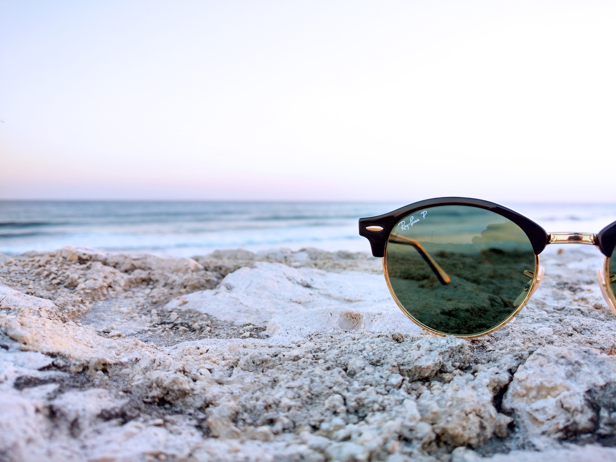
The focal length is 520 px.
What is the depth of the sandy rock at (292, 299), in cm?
22.8
